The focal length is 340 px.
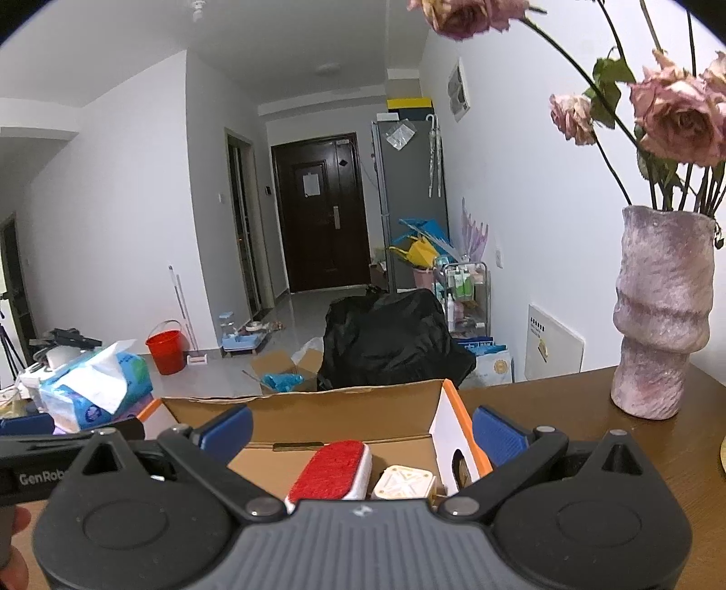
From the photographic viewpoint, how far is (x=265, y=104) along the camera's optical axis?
3.583m

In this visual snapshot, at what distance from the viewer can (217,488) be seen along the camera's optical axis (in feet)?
0.195

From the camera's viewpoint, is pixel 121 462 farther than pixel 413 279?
No

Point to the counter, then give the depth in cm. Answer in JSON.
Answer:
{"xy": [567, 409], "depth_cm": 34.5}

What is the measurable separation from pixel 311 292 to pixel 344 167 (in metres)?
1.732

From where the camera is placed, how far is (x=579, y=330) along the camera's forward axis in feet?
2.900

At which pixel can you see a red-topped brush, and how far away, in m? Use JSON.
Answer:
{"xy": [334, 471], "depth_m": 0.245}

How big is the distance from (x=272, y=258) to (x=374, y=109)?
238.4cm

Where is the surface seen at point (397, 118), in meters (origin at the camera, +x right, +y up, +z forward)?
(0.273, 1.735, 2.421)

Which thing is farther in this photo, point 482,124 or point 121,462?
point 482,124

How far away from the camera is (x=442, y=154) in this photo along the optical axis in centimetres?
244.6

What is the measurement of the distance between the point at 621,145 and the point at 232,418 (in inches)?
35.04

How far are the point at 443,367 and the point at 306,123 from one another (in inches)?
158.96

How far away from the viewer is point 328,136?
395.0 cm

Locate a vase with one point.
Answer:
(661, 313)

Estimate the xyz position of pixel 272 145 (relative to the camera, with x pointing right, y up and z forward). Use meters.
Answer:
(-1.241, 2.463, 3.977)

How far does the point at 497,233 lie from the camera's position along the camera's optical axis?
5.079ft

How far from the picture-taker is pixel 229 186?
2.917 meters

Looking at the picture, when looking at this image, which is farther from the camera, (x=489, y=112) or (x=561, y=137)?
(x=489, y=112)

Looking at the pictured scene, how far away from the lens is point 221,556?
40 mm
